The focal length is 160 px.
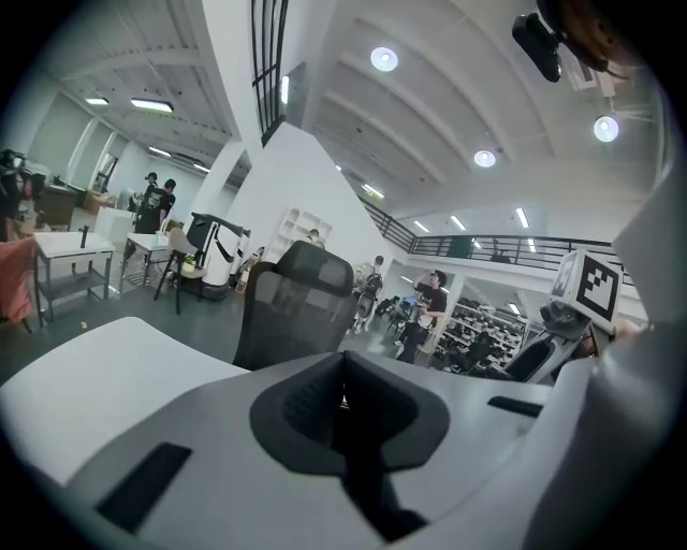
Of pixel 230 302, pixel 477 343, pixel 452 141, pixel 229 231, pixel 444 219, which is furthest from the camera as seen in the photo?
pixel 444 219

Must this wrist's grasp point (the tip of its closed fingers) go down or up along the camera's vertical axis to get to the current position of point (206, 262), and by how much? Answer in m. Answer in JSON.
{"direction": "up", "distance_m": 0.141}

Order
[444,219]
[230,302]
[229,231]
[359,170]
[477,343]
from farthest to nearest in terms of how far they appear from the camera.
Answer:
[359,170], [444,219], [477,343], [230,302], [229,231]

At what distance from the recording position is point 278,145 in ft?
9.707

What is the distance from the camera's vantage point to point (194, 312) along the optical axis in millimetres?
1465

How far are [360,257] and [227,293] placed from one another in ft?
9.385

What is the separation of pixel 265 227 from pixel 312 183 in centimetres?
139.1

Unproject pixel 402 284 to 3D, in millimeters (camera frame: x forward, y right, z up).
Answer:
(5644, 2174, -526)

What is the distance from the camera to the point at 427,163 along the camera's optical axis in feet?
15.914

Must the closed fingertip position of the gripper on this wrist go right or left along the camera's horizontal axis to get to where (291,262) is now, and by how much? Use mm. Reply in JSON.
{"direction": "left", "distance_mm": 215}

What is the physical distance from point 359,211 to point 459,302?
11.575ft

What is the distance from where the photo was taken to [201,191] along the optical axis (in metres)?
1.890

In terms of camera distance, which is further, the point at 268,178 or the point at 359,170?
the point at 359,170

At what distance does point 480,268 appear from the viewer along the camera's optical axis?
3.366 metres

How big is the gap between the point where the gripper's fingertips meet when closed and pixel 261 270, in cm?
61.5

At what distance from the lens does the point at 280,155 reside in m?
2.999

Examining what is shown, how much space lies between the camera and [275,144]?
2.935 m

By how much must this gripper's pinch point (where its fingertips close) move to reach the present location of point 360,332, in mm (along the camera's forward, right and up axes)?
(3483, 415, -1402)

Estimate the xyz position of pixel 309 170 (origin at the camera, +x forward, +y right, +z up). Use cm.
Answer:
(322.3, -70.7, 219.3)

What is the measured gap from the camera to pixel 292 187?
314.4 cm

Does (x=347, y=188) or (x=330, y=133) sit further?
(x=330, y=133)

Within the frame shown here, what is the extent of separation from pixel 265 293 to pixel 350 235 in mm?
3237

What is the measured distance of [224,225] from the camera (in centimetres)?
181.8

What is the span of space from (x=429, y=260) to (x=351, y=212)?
3.054 metres

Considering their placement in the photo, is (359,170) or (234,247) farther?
(359,170)

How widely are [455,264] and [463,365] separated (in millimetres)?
2645

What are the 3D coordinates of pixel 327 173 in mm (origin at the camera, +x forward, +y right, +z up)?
(3368, -314, 2185)
